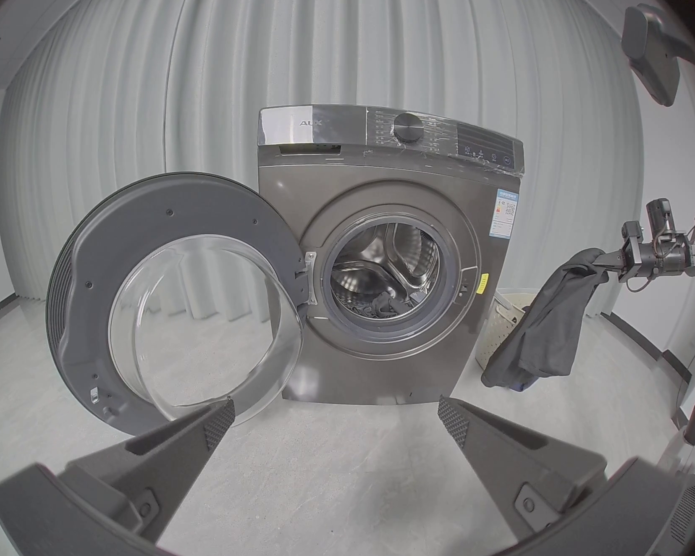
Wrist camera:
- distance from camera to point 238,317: 108 centimetres
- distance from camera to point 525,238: 102 centimetres
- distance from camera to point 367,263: 79 centimetres
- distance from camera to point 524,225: 100 centimetres
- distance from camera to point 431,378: 64 centimetres
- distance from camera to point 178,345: 83 centimetres
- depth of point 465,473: 45 centimetres
